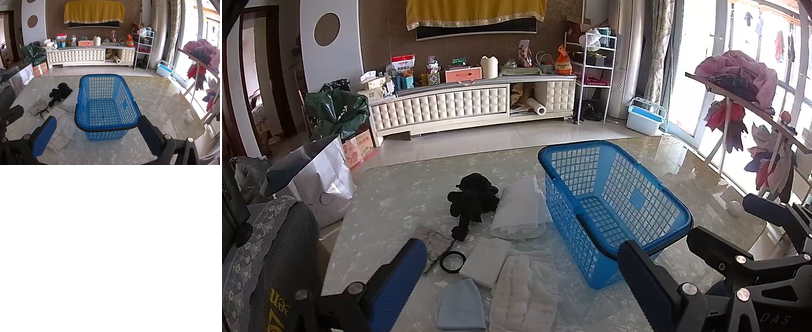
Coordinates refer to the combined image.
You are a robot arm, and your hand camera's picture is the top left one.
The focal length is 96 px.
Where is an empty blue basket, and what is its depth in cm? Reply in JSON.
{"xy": [105, 105], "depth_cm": 43.3}
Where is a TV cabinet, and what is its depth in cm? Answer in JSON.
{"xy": [90, 56], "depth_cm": 166.6}
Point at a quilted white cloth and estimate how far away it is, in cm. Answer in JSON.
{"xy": [60, 132], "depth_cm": 30.5}
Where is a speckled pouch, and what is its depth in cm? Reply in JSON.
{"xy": [38, 106], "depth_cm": 40.9}
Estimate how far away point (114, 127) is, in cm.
20.9
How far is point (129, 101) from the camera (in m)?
0.31
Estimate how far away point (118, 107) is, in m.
0.40
